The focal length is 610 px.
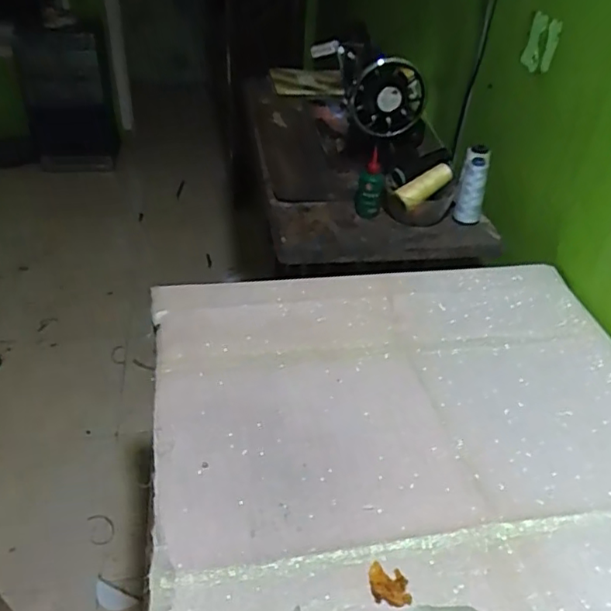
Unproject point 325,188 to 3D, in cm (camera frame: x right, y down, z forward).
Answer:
(3.4, -20.3, 105.6)

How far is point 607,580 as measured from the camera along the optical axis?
0.55m

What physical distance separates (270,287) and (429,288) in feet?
0.75

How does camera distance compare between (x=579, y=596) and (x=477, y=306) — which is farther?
(x=477, y=306)

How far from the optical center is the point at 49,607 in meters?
1.20

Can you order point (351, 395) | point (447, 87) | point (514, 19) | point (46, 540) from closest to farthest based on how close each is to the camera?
point (351, 395)
point (514, 19)
point (447, 87)
point (46, 540)

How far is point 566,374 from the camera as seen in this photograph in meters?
0.76

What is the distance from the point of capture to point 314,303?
32.88 inches

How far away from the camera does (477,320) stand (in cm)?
82.7

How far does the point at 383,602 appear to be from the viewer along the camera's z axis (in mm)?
524

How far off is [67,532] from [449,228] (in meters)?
1.03

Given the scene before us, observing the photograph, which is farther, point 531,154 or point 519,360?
point 531,154

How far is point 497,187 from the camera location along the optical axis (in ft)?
3.33

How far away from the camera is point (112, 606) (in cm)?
120.7

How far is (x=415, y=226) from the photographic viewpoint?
3.295ft

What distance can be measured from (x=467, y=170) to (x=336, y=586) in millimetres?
678

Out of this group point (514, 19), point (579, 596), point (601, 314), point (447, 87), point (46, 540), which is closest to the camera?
point (579, 596)

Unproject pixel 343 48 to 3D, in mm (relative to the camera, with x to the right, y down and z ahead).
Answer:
(71, -478, 1128)

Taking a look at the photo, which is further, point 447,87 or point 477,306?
point 447,87

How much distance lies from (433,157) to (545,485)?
1.941 feet

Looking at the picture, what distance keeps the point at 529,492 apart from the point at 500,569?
0.311 ft

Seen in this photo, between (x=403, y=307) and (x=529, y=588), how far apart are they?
15.82 inches

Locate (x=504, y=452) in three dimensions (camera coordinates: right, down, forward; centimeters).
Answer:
(21.4, 15.8, 65.1)
